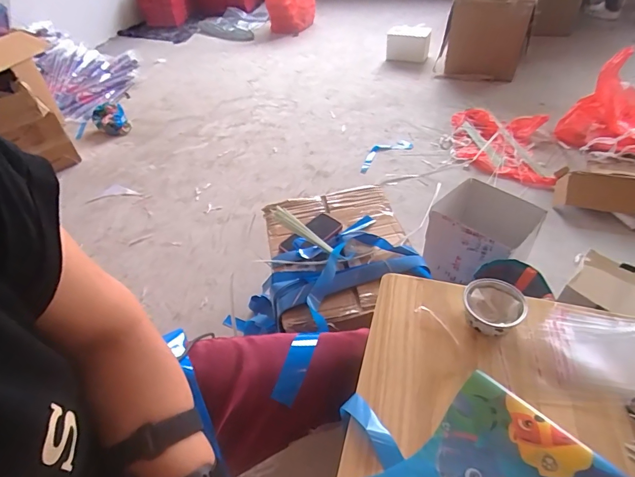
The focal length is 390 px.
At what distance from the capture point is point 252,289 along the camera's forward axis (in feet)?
4.55

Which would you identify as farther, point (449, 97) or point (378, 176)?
point (449, 97)

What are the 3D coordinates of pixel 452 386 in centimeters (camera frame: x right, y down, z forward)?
(17.4, 19.2, 50.8)

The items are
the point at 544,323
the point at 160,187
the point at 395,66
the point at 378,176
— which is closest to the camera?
the point at 544,323

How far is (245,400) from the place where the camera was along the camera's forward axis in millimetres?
537

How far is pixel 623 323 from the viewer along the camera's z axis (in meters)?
0.55

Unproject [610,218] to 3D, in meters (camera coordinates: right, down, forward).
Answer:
(1.058, -0.072, 1.418)

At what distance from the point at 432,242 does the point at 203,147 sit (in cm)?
145.8

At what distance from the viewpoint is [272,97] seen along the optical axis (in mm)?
2527

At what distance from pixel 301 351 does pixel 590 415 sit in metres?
0.38

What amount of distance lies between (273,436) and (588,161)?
1.81 m

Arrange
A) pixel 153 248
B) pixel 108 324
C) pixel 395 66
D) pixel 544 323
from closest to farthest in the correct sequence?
pixel 108 324 < pixel 544 323 < pixel 153 248 < pixel 395 66

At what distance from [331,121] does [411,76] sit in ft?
2.46

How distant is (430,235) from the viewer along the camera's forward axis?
47.96 inches

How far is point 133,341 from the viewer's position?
34.9 cm

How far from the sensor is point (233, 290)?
4.566 ft

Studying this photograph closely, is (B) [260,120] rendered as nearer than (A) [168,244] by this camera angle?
No

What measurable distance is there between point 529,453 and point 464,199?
3.151 ft

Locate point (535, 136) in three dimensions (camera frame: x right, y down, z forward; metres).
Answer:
(1.025, -0.477, 1.842)

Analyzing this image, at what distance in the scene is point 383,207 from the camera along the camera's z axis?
1095 millimetres

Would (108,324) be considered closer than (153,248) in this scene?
Yes

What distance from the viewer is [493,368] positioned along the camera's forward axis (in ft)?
1.72

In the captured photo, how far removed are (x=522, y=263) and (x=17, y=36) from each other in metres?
2.62
